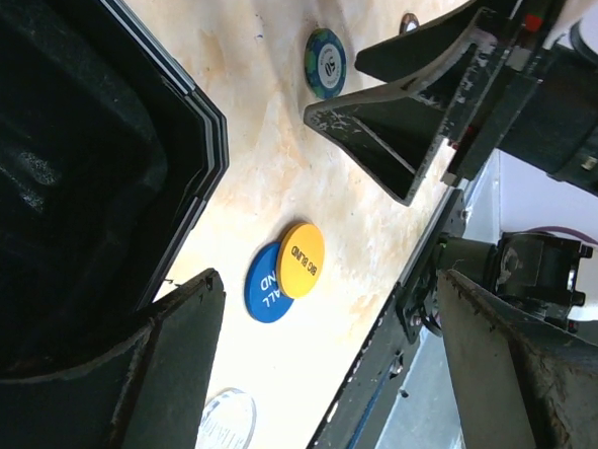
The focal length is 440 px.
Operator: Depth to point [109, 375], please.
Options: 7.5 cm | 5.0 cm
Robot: 7.5 cm
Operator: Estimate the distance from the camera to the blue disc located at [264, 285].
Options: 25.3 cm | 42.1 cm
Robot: 25.3 cm
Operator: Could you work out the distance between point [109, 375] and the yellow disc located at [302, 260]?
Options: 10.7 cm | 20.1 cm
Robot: 20.1 cm
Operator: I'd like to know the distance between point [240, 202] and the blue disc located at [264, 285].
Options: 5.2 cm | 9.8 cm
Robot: 5.2 cm
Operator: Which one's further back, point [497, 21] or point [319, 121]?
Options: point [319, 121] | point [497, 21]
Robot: point [319, 121]
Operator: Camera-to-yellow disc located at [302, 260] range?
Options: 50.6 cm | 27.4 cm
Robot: 27.4 cm
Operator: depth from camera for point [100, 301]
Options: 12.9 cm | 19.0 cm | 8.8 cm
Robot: 12.9 cm
